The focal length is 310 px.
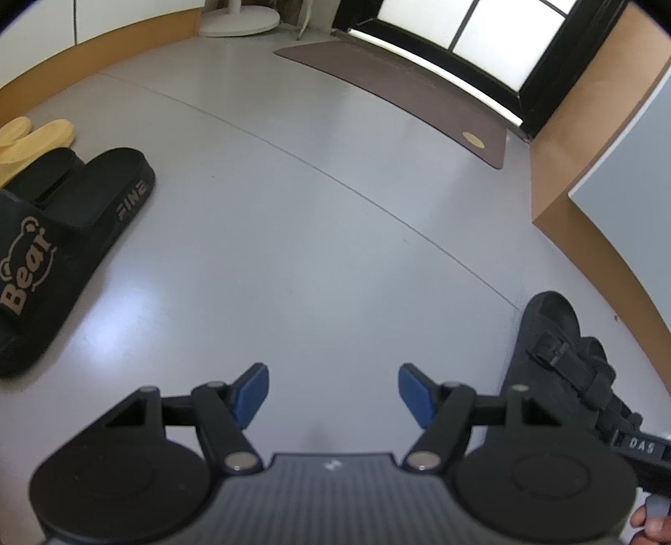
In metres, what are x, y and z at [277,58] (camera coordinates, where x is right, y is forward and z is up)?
(-0.121, 0.526, 0.520)

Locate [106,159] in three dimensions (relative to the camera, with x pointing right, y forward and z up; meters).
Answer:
(-0.240, 0.240, 0.146)

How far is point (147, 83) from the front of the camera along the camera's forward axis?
38.0 centimetres

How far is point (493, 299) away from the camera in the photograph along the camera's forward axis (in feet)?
1.079

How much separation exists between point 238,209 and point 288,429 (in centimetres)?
20.8

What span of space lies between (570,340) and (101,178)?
0.546 meters

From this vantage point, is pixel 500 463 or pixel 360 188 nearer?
pixel 500 463

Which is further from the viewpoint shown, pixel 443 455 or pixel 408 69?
pixel 408 69

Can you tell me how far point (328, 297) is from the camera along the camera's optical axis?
0.269 meters

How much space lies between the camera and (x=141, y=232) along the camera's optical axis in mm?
247

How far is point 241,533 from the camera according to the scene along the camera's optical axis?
0.039 meters

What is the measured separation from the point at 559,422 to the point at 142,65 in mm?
775

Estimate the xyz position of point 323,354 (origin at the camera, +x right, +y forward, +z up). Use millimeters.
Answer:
(-8, 241, -46)

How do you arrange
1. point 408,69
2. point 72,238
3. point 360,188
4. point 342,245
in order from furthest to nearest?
point 408,69 → point 360,188 → point 342,245 → point 72,238

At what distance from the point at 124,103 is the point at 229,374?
465mm

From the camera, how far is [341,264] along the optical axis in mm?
290

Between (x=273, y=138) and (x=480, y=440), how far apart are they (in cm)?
41.4

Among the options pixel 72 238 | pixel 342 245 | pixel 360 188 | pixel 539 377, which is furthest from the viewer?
pixel 360 188

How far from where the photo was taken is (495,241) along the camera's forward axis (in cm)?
38.8

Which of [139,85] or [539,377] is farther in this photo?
[139,85]

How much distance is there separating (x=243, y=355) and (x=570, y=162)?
58.7 centimetres

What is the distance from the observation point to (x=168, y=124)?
332mm

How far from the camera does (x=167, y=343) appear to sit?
20.9 cm
